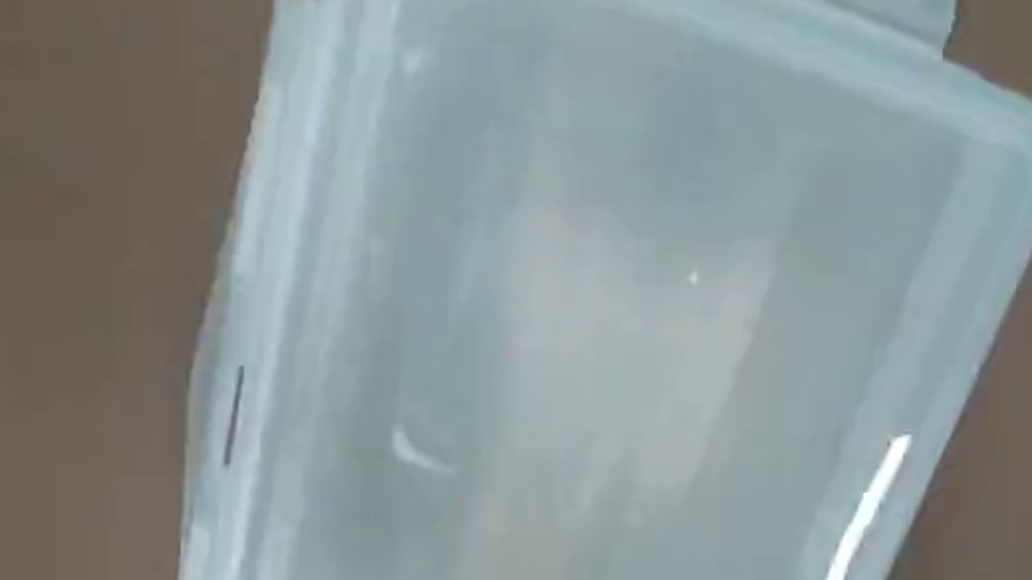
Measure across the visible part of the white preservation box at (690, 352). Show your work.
Actual size ≈ 30.0 cm
Edge pixels: (199, 352), (985, 352)
Size in pixels = 985 − 199 = 786 px
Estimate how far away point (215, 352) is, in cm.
29.1
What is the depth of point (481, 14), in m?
0.246
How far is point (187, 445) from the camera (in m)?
0.303
